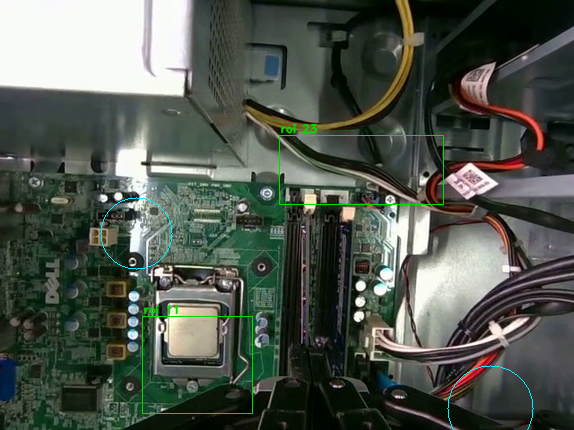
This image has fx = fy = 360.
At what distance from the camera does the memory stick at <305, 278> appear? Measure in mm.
I'd estimate 201 millimeters.
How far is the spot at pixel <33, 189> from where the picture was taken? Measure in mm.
The spot at pixel <33, 189> sits about 203 millimeters away.
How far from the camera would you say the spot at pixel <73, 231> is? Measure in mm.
It's 205 millimeters away.
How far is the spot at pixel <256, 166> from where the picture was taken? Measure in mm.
Approximately 216 millimeters.
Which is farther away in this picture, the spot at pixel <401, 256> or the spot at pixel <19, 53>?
The spot at pixel <401, 256> sits farther back.
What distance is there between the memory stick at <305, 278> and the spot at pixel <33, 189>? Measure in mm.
About 164 millimeters, straight-line.
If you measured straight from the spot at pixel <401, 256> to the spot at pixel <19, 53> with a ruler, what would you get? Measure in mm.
About 206 millimeters apart.
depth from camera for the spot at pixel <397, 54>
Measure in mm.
Approximately 216 millimeters.
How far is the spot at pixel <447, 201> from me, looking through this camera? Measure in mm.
About 193 millimeters from the camera.
